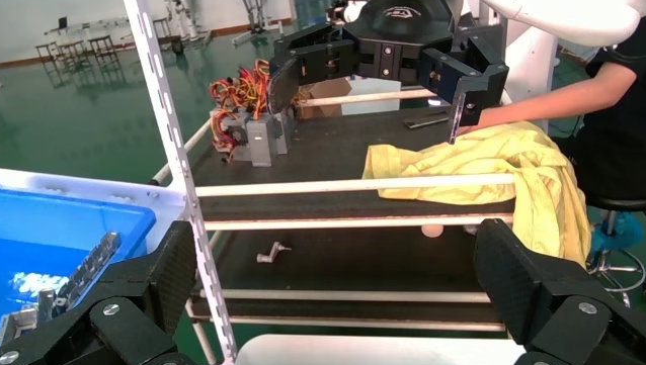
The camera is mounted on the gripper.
(1) Camera-wise, pixel (394, 293) or pixel (404, 351), which is closer?
Solution: pixel (404, 351)
(2) How far does the camera sit from pixel (298, 299) in feet? Leave out the unit.
Solution: 4.4
(3) Along the viewing direction, how far away is the yellow cloth located at (487, 166) in feet? Leave out the unit.
Solution: 4.0
